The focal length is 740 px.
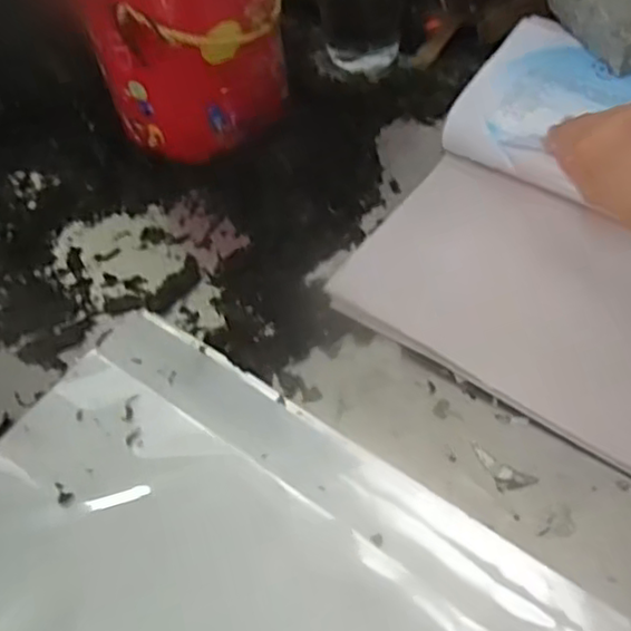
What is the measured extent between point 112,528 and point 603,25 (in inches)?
21.17

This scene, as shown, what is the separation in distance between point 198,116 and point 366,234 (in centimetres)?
17.1

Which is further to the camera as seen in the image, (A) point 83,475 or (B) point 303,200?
(B) point 303,200

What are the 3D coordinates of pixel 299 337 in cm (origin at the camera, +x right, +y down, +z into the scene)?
(-1.2, 1.6, 55.7)

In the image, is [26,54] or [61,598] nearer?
[61,598]

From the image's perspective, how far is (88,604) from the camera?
1.495ft

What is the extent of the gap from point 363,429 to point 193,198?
0.261 m

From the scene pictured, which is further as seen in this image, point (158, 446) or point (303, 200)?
point (303, 200)

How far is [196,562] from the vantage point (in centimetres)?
46.1

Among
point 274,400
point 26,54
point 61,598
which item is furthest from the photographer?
point 26,54

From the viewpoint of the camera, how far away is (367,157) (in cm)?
65.5

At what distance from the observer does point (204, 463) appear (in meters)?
0.485

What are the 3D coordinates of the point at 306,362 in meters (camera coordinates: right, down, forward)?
(-0.006, 0.034, 0.546)

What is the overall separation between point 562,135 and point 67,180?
42.4 centimetres

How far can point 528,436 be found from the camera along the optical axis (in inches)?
19.74

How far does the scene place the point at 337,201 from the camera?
62.8 centimetres

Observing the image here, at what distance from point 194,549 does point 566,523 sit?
0.762 feet

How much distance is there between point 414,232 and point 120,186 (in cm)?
26.1

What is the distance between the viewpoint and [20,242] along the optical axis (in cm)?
62.9

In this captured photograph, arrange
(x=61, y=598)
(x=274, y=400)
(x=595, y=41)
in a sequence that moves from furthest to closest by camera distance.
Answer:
(x=595, y=41), (x=274, y=400), (x=61, y=598)

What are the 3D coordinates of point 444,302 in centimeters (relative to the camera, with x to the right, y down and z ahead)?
(9.7, -1.0, 55.2)

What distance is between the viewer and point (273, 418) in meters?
0.500

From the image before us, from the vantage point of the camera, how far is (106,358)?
53.0 centimetres
